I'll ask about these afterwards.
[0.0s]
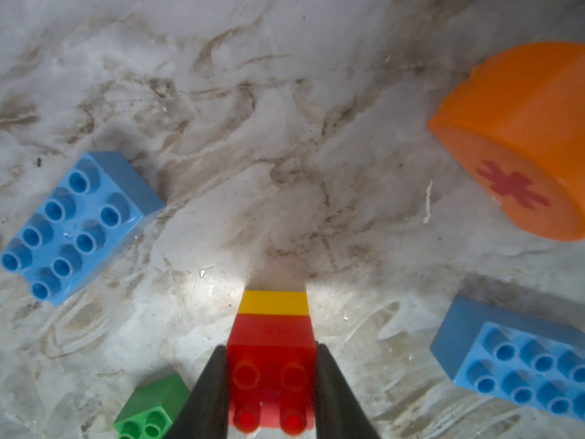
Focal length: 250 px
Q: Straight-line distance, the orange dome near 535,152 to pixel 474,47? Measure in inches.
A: around 2.0 inches
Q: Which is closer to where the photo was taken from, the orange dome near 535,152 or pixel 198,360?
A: the orange dome near 535,152
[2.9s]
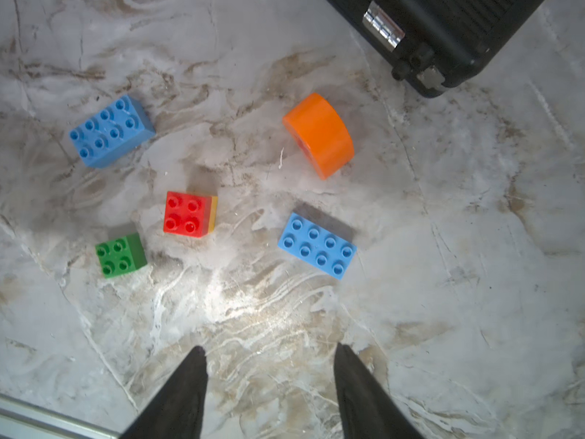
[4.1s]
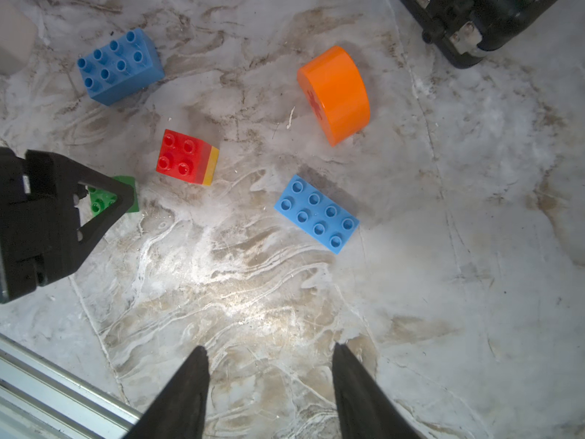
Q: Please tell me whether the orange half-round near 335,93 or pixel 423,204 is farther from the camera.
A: pixel 423,204
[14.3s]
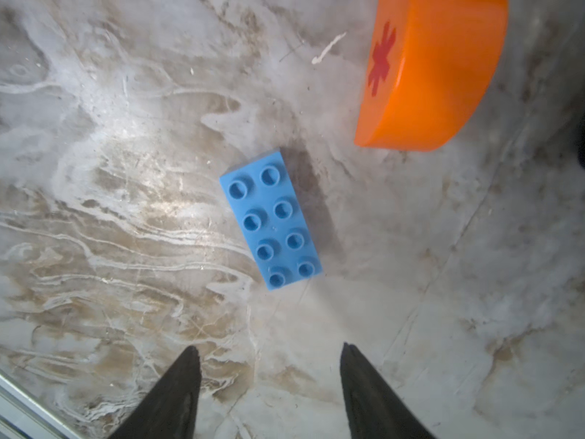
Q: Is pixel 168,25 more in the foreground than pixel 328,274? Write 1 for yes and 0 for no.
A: 1
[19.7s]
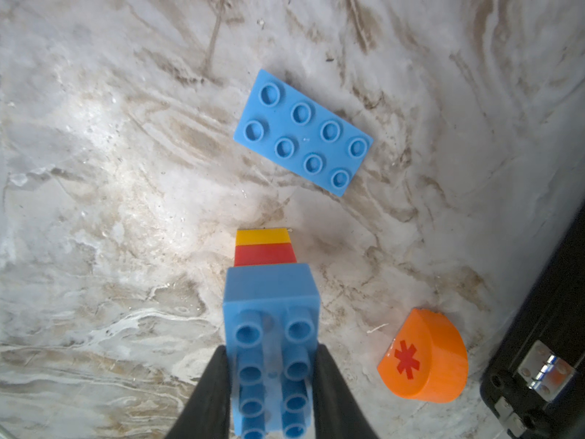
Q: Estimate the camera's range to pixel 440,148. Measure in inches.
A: around 6.1 inches
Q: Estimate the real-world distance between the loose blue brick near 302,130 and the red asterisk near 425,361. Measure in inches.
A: around 6.7 inches
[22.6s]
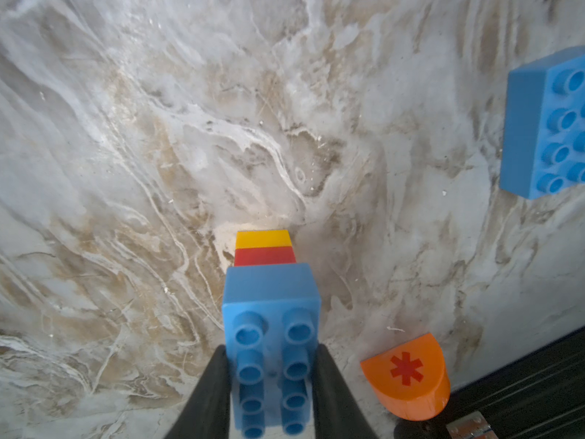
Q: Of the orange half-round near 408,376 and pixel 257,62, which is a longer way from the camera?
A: the orange half-round near 408,376
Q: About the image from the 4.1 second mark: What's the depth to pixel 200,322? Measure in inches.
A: around 9.1 inches
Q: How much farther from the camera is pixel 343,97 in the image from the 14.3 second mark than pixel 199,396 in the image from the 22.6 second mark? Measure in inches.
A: 2.2 inches
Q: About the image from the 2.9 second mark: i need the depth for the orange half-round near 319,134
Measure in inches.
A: around 7.6 inches
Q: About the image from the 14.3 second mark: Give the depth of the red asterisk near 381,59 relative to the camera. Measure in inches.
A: around 4.0 inches
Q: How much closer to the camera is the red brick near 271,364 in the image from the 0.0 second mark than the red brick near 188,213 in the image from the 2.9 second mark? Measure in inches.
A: 4.2 inches
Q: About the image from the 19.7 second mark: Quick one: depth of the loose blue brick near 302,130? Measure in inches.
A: around 4.7 inches
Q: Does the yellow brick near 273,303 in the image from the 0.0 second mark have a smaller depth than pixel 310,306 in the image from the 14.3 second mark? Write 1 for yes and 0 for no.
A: 1
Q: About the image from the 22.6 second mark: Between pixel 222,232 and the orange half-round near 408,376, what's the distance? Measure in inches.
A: around 7.0 inches
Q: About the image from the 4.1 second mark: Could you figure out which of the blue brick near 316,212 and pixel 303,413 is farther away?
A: pixel 303,413
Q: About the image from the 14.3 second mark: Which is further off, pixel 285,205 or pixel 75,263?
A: pixel 75,263
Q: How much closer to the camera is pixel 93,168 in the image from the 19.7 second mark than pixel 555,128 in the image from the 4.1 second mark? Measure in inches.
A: 3.4 inches
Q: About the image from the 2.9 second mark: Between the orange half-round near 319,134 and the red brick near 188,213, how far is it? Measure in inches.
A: around 4.7 inches
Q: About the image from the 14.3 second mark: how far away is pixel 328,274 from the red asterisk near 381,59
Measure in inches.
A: around 4.2 inches
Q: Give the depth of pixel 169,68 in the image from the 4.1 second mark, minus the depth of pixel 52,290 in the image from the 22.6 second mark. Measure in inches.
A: 2.6 inches
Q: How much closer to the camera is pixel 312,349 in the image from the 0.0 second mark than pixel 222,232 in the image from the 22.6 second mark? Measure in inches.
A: 2.4 inches
